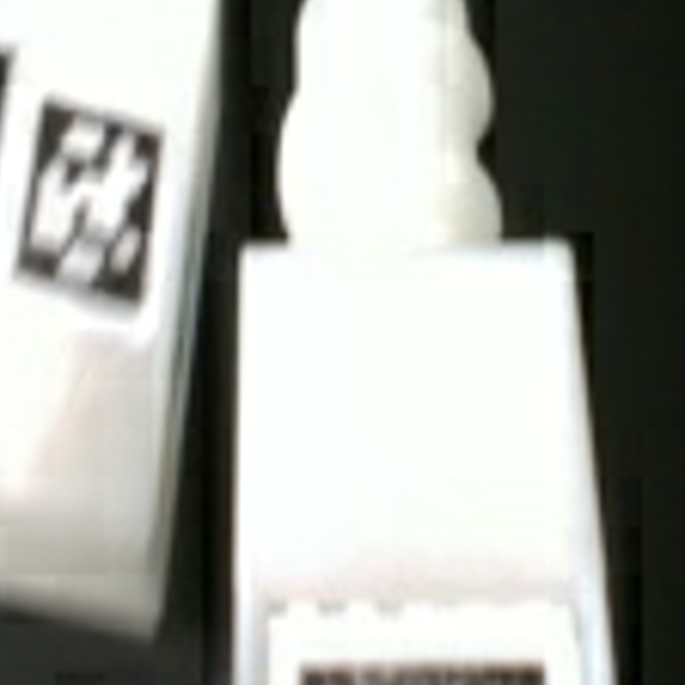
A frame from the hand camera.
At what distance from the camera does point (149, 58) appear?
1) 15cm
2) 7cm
1
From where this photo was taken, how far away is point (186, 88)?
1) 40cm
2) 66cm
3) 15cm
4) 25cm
3
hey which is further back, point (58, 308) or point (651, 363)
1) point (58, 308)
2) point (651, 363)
2
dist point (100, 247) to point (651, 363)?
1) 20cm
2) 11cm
2
